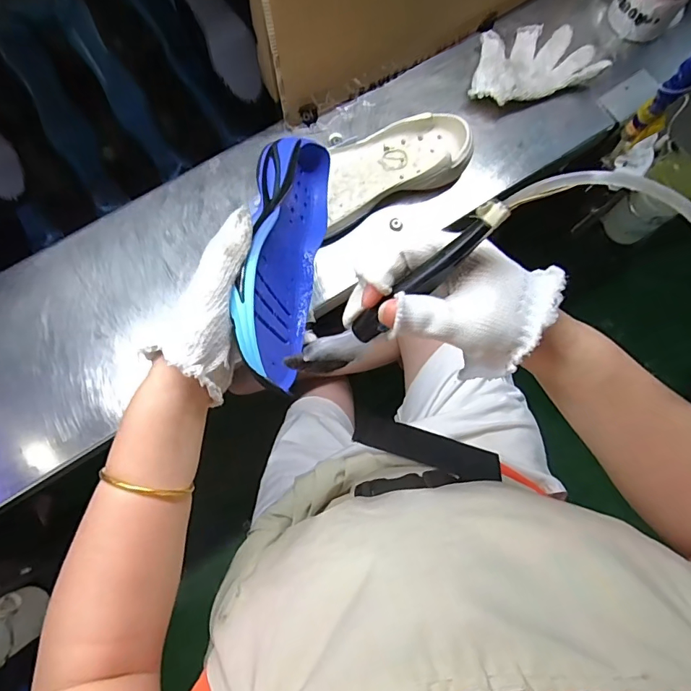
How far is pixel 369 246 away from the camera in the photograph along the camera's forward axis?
0.579 m

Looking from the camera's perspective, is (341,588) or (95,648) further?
(95,648)

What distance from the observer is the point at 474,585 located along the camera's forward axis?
20.7cm

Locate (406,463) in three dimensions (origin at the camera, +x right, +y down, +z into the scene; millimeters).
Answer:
(61, 118, 458)

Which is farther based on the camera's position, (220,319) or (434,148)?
(434,148)

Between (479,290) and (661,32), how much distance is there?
26.44 inches

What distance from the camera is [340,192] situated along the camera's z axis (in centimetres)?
55.9

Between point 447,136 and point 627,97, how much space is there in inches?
10.55

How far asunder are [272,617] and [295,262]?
266 millimetres

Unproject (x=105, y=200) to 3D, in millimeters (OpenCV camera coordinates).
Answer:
(-320, -193, 610)

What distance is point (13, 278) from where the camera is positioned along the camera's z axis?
541 mm

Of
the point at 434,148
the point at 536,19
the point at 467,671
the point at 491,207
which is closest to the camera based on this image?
the point at 467,671

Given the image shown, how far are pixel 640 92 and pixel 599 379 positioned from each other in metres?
0.544

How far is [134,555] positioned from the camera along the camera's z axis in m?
0.287

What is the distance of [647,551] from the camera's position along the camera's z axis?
0.232 m

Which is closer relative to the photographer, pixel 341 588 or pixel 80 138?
pixel 341 588

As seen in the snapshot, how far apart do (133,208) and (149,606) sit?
450mm

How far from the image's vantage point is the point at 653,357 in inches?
52.41

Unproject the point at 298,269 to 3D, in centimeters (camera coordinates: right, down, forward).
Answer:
(-4.1, -6.6, 39.9)

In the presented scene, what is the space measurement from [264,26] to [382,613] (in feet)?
1.662

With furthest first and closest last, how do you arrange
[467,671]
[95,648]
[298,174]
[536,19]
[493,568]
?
[536,19] > [298,174] > [95,648] > [493,568] > [467,671]

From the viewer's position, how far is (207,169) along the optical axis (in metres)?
0.580

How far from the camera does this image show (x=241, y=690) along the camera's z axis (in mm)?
201
